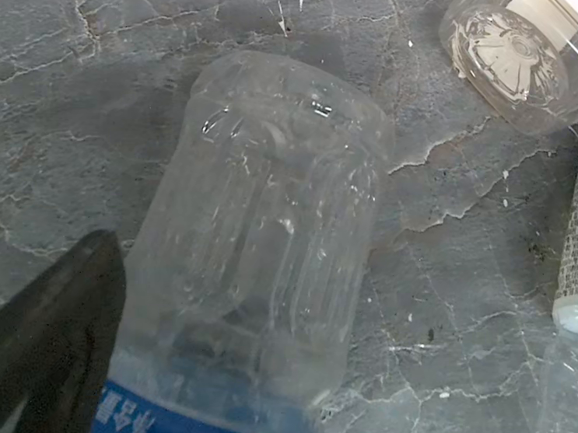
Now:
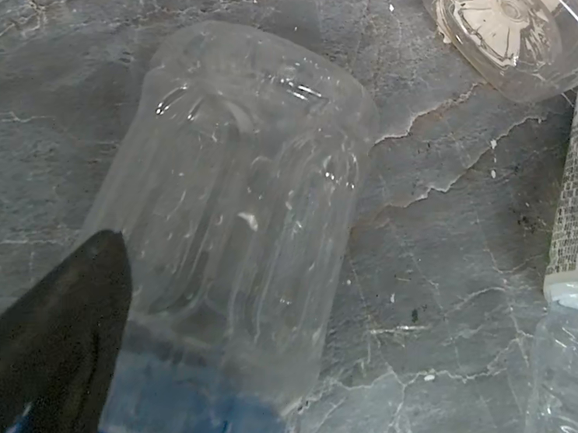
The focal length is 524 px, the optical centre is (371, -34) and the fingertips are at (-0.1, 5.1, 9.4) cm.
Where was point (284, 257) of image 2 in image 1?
[316, 258]
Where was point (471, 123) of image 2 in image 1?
[484, 154]
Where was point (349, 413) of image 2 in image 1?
[369, 424]
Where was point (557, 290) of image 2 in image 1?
[565, 313]
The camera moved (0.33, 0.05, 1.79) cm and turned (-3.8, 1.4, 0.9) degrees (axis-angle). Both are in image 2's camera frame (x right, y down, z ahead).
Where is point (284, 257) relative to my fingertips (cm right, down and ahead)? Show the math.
In image 1: (316, 258)
Lens distortion: small
Corrected for the turn = (316, 258) rotated by (3.8, -1.4, -0.9) degrees = (309, 216)
Disparity in y = 216 - 257 = -41 px
Pixels from centre = 216 - (-34) = 250 px
Depth = (focal length × move down - pixels from centre × move ahead) / disparity = (524 × 0.05 - 250 × 1.79) / (-41) = (26.2 - 447.5) / (-41) = -421.3 / (-41) = 10.3 cm
Right of the camera ≈ -1.7 cm
Down from the camera ≈ 5.4 cm
Offset = (right, down, depth) - fingertips = (-1.7, 5.4, 10.3) - (-0.1, 5.1, 9.4) = (-1.6, 0.3, 0.9) cm
Would the fingertips close on that exact spot? maybe
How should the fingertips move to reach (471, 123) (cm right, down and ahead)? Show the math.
In image 1: (484, 154)
Lens distortion: small, but non-square pixels can throw off triangulation
Depth ≈ 19.3 cm
Right of the camera ≈ 3.7 cm
Down from the camera ≈ 5.4 cm
Offset = (right, down, depth) - fingertips = (3.7, 5.4, 19.3) - (-0.1, 5.1, 9.4) = (3.8, 0.3, 9.9) cm
Would the fingertips close on that exact spot? no
